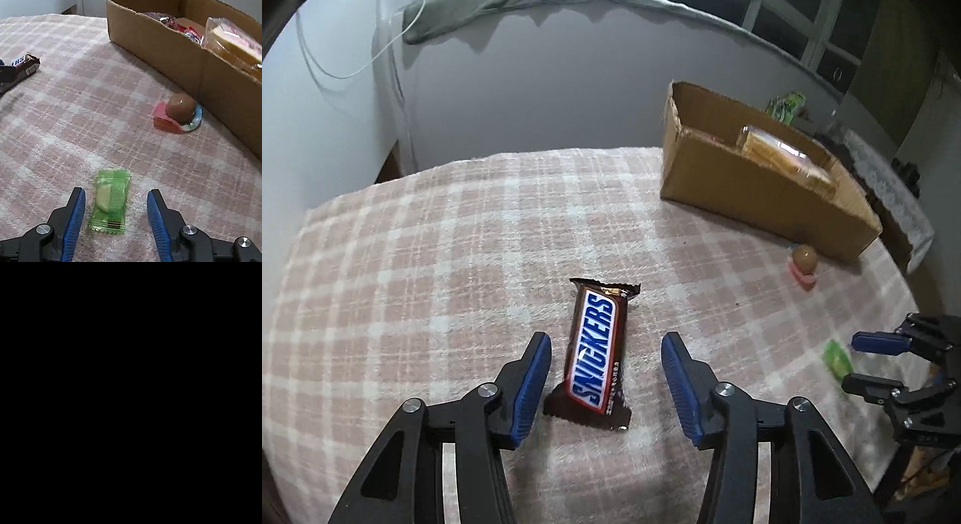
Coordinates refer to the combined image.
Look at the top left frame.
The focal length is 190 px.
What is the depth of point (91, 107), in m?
0.180
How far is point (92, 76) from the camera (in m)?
0.202
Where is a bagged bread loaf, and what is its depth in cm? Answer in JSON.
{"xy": [240, 49], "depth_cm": 13.3}
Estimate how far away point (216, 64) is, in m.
0.123
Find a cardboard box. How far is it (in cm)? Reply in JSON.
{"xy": [206, 71], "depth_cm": 13.8}
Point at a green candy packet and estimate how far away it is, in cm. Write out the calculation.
Location: (110, 202)
Edge pixels: (94, 198), (126, 202)
Size in the image = sqrt((126 - 94)**2 + (202 - 198)**2) = 32 px
Actual size ~ 2.3 cm
Depth = focal length * actual size / size in the image = 190 * 2.3 / 32 = 13.7 cm
